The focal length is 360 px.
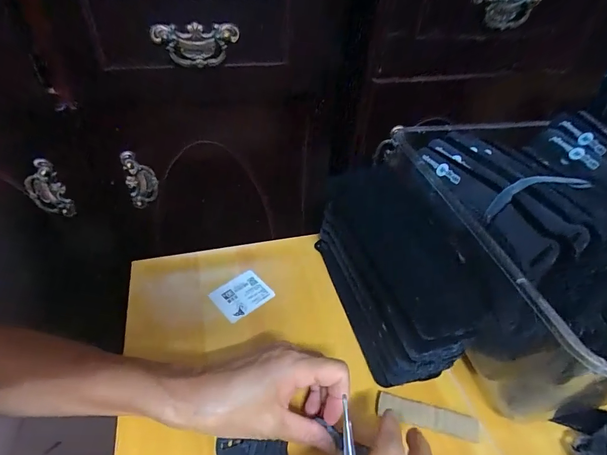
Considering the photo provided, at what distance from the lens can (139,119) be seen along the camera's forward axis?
449 millimetres

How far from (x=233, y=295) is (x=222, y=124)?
228 mm

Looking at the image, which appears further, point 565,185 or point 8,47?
point 8,47

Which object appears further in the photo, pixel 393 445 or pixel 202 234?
pixel 202 234

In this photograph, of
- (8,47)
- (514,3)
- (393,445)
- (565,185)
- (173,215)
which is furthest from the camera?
(173,215)

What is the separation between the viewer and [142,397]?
0.846 feet

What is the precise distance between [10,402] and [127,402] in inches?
3.52

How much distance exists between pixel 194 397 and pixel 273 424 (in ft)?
0.193

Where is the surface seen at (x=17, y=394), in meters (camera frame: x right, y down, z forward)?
(-0.208, 0.122, 0.265)

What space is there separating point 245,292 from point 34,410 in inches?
8.11

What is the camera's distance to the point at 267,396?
0.849 ft

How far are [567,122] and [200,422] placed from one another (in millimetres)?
463

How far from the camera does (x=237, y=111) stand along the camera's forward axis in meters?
0.488

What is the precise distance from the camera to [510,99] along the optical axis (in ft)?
1.719

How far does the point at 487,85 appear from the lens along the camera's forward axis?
1.663ft

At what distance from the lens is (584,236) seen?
24.7 centimetres

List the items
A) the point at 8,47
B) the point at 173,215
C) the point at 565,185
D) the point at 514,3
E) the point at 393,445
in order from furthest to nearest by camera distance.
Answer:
the point at 173,215
the point at 514,3
the point at 8,47
the point at 565,185
the point at 393,445

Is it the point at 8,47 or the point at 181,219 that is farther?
the point at 181,219

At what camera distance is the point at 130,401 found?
0.261 m

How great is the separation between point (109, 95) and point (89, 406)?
1.089ft

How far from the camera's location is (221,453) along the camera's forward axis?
0.945 ft

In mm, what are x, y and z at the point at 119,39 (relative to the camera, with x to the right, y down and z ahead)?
(-193, -197, 383)

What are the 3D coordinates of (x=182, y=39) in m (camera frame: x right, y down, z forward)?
(-0.130, -0.203, 0.393)
